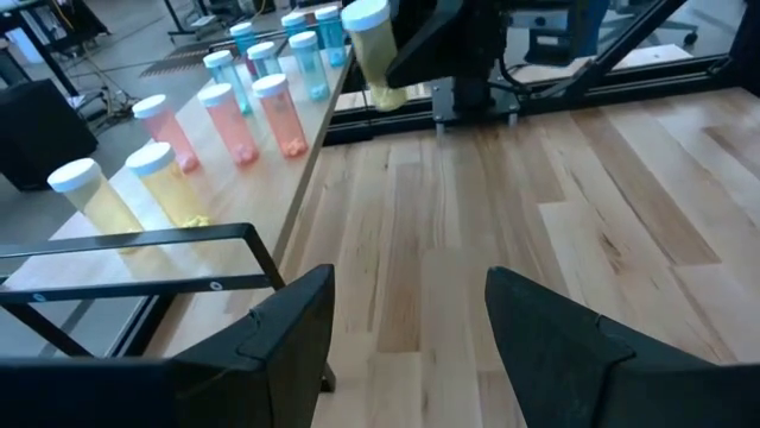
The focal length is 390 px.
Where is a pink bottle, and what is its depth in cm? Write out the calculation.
Location: (217, 95)
Opposite edges: (211, 85), (249, 162)
Span in the image = √((249 - 211)² + (162 - 85)²) = 86 px
Physical span ≈ 6.4 cm
Depth = focal length × physical span / span in the image = 390 × 6.4 / 86 = 29.0 cm
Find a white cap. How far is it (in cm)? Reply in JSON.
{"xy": [77, 172], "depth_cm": 22.6}
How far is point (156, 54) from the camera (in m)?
4.454
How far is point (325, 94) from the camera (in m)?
0.395
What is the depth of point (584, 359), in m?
0.065
